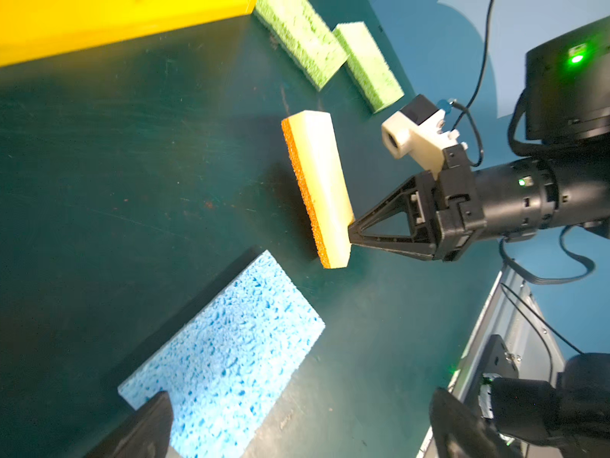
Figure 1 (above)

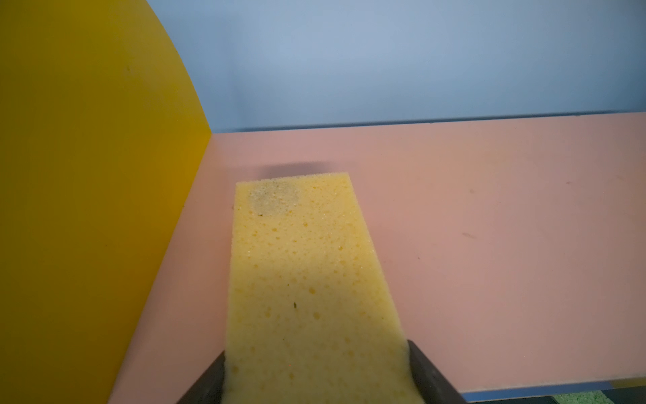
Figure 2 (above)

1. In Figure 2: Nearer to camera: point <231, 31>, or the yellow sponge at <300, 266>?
The yellow sponge at <300, 266>.
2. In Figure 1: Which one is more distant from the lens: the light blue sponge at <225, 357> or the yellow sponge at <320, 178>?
The yellow sponge.
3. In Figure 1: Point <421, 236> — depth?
Approximately 21.7cm.
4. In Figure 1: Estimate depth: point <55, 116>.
Approximately 16.2cm.
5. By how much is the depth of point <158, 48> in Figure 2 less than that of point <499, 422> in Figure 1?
14.7cm.
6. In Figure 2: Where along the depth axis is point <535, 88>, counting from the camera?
Approximately 27.8cm.
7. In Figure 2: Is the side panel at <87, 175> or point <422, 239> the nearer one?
The side panel at <87, 175>.
